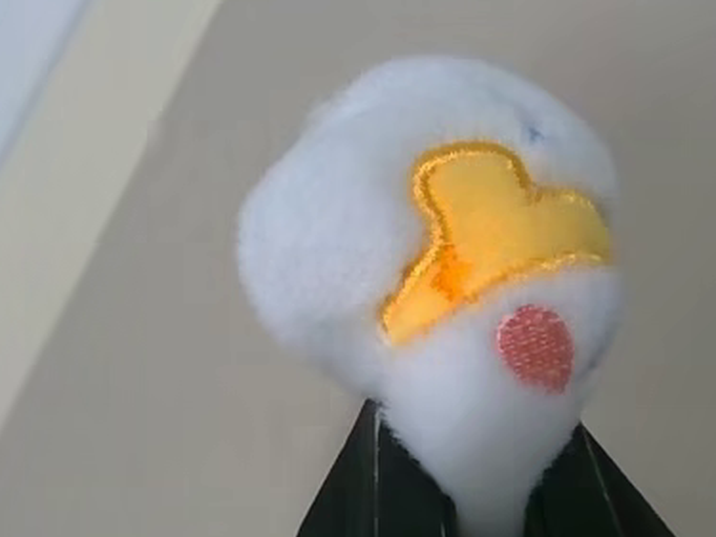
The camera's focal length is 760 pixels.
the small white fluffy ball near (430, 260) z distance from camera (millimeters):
72
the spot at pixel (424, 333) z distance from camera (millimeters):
70
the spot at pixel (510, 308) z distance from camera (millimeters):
67
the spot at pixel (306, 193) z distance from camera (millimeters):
78
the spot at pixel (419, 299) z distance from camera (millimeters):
71
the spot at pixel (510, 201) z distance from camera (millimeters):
75
